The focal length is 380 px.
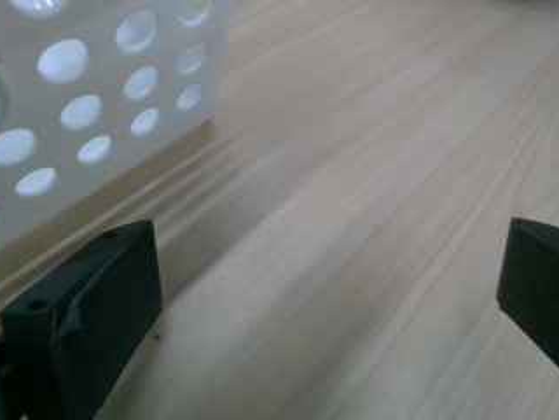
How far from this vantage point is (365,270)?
12.7cm

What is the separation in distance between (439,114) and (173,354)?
0.144 metres

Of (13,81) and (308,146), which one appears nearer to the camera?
(13,81)

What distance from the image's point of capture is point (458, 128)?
6.51 inches

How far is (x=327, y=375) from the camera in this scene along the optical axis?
11.0 centimetres

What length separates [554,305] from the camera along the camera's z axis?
75 mm

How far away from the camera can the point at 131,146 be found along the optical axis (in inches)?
4.32

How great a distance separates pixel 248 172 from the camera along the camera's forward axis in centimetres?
13.2

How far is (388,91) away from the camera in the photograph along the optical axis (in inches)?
6.50

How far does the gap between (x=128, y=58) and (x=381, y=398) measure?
0.111m

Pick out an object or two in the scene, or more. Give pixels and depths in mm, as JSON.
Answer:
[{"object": "basket wall", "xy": [53, 123], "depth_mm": 80}]

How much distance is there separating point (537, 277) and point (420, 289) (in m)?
0.051

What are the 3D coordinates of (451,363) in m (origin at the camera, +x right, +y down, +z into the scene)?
(0.055, 0.049, 0.119)

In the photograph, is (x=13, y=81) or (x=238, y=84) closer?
(x=13, y=81)

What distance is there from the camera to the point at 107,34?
0.240ft

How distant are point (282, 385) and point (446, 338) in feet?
0.187

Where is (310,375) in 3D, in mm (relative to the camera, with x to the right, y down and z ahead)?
(9, 48, 109)
